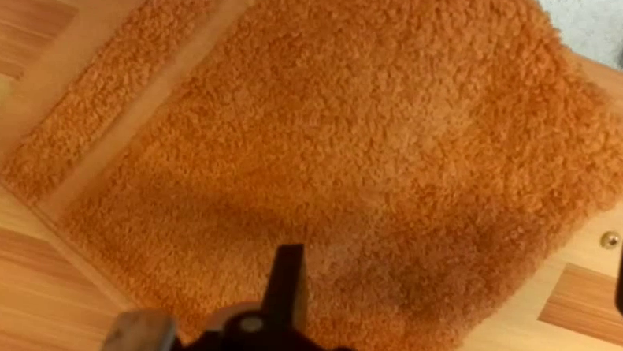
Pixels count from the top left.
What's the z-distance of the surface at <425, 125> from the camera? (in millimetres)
201 millimetres
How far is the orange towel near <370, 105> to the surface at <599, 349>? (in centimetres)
15.5 centimetres
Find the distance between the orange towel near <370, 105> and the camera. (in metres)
0.200 metres
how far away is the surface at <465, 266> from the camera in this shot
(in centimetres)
21.4 centimetres
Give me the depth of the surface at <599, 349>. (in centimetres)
24.4 centimetres
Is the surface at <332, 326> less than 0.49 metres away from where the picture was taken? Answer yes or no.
Yes
